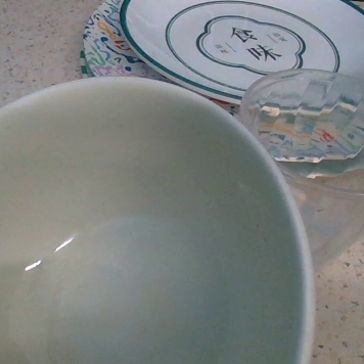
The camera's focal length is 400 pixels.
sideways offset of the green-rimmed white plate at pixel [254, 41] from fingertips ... Right: 50 millimeters.
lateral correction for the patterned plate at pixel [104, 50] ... Left.
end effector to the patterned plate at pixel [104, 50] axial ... 220 millimeters.
